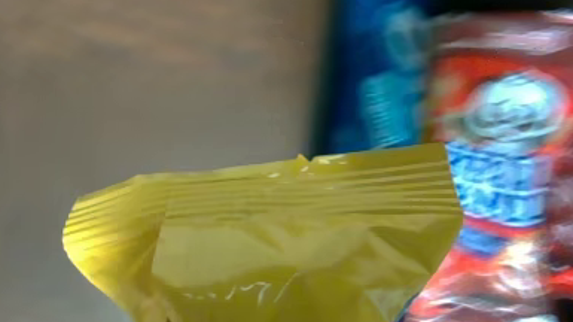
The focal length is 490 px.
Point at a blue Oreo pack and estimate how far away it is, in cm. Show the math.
Pixel: (381, 23)
Edges: (335, 53), (424, 59)
Size in pixels = √((424 − 335)² + (59 − 53)²) = 89 px
Real size ≈ 3.9 cm
Depth = focal length × real size / size in pixels = 490 × 3.9 / 89 = 21.5 cm
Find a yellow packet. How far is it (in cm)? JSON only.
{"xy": [262, 261], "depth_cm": 7.1}
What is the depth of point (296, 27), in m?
0.29
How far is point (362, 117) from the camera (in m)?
0.21
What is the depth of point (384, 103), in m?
0.21
